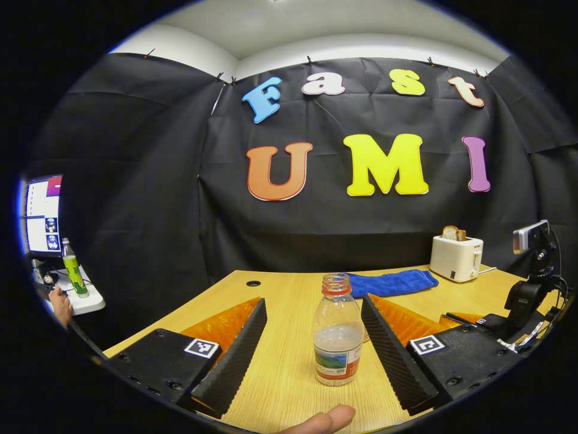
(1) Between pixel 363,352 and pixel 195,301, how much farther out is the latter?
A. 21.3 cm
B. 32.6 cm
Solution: A
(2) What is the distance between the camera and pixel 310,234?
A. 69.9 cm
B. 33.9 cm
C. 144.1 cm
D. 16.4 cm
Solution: A
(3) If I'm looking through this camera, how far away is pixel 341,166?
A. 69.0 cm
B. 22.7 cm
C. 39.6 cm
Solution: A
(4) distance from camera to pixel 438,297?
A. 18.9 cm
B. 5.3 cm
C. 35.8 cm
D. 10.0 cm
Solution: C
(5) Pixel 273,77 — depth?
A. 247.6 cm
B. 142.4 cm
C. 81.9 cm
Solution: C
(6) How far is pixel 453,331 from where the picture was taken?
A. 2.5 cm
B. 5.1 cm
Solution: B
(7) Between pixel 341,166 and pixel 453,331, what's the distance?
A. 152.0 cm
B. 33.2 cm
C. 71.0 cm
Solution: C
